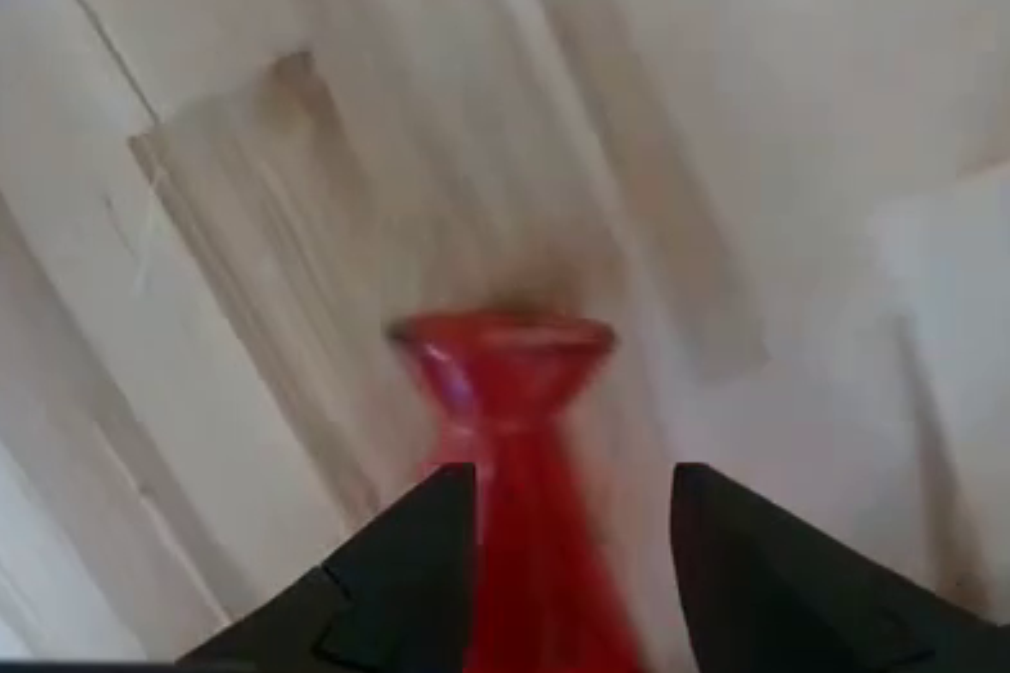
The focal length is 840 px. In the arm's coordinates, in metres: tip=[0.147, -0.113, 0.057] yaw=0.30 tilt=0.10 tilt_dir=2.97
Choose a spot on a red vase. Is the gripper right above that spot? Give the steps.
Red vase: pixel (507, 363)
Spot straight below the gripper: (588, 361)
Error right in the picture ≈ -0.015 m
Error up in the picture ≈ 0.003 m
Picture right, in the arm's axes = (cos(yaw), sin(yaw)) = (cos(0.30), sin(0.30)) = (0.955, 0.296)
Picture up, in the arm's axes = (-sin(yaw), cos(yaw)) = (-0.296, 0.955)
Move = error right × picture right + error up × picture up = -0.015 × (0.955, 0.296) + 0.003 × (-0.296, 0.955) = (-0.015, -0.002) m
New position = tip + move = (0.147, -0.113) + (-0.015, -0.002) = (0.132, -0.115) m
Length of the move = √((-0.015)² + (-0.002)²) = 0.015 m
Lined up (within 0.02 m)? 0.015 < 0.02, so yes
